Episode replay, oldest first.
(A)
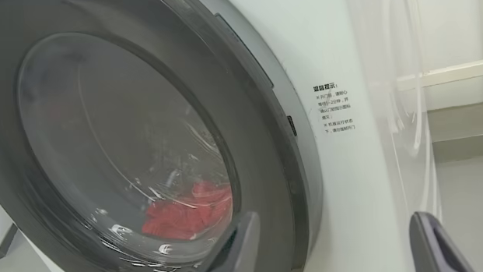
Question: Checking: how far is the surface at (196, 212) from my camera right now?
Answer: about 56.8 cm

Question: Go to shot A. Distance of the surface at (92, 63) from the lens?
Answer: about 49.9 cm

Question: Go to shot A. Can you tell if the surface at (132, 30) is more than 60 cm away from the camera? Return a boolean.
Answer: false

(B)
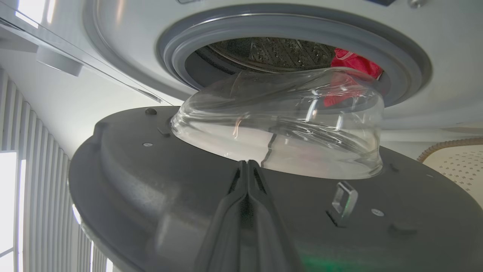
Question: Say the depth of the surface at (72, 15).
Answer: about 12.6 cm

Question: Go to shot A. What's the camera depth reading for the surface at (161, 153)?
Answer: about 56.0 cm

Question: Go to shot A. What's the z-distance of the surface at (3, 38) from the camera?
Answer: about 45.0 cm

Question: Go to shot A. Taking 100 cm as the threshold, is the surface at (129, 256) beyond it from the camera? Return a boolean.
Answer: false

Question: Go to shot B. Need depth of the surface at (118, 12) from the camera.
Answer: about 13.1 cm

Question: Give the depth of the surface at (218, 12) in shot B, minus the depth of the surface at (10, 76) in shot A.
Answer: -36.9 cm

